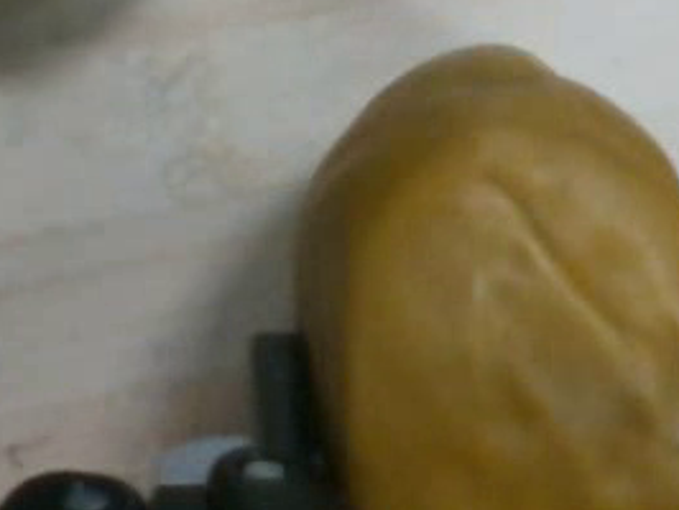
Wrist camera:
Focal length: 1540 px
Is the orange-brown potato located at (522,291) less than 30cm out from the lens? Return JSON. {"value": true}
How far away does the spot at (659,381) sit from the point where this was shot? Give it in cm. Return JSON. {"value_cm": 14.8}
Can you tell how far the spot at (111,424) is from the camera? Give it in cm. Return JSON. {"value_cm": 21.1}
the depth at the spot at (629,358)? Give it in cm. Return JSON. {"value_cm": 14.8}
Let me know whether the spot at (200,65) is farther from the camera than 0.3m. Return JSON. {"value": false}
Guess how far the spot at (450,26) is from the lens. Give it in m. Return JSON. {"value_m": 0.225}
